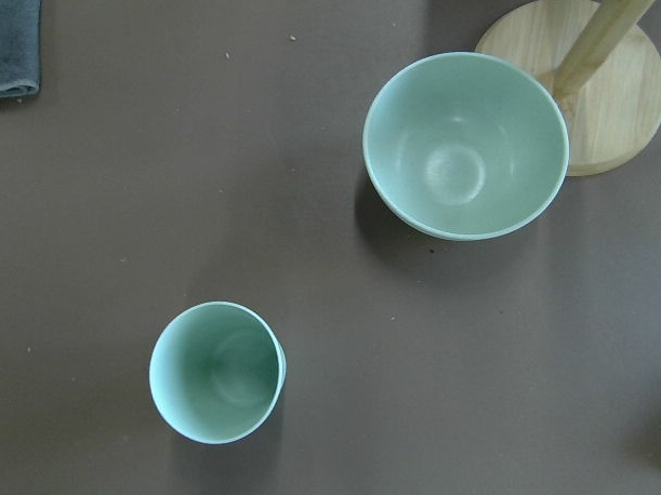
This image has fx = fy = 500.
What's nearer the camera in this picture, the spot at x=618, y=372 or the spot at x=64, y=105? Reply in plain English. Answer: The spot at x=618, y=372 is nearer the lens.
